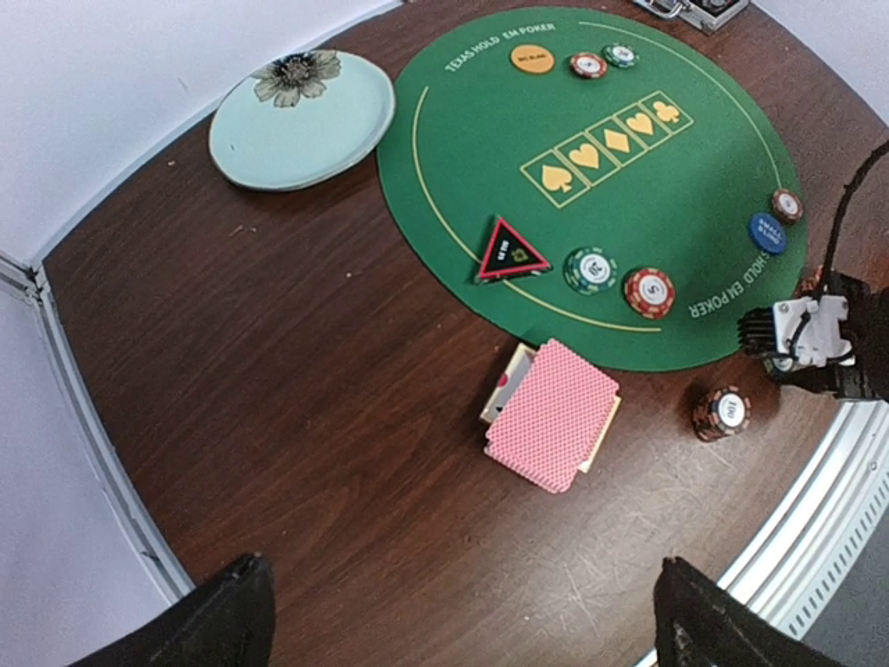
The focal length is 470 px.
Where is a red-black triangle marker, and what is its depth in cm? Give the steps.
Location: (510, 257)
Endpoints: (488, 248), (549, 270)
Size in the image = √((549 − 488)² + (270 − 248)²) = 65 px
True size ≈ 5.5 cm
Depth = focal length × true size / size in the image = 470 × 5.5 / 65 = 39.8 cm
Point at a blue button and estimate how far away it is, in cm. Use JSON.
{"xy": [767, 232], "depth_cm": 40.5}
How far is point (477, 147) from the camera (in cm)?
42.5
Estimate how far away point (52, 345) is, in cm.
39.5
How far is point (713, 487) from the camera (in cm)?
34.6
